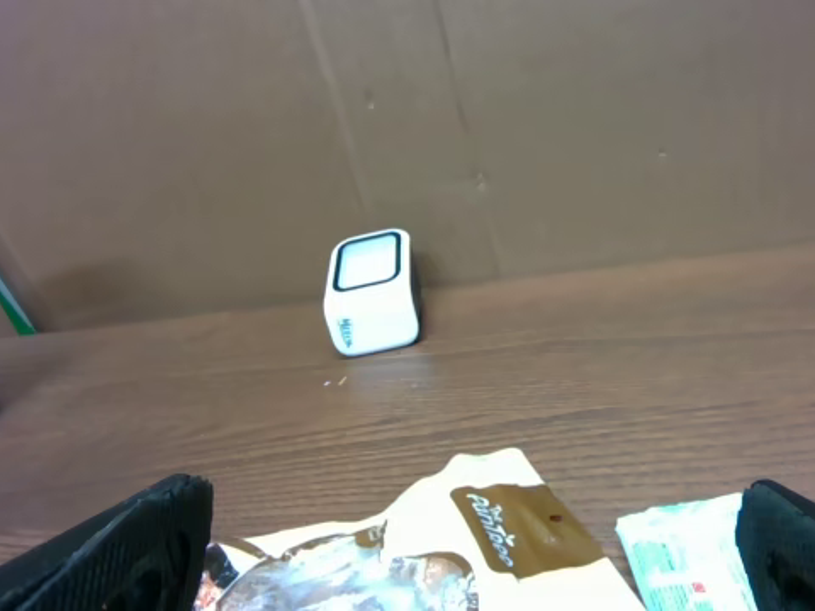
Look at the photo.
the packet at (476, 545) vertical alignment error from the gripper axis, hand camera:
down by 6.2in
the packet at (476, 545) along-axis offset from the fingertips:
5.2in
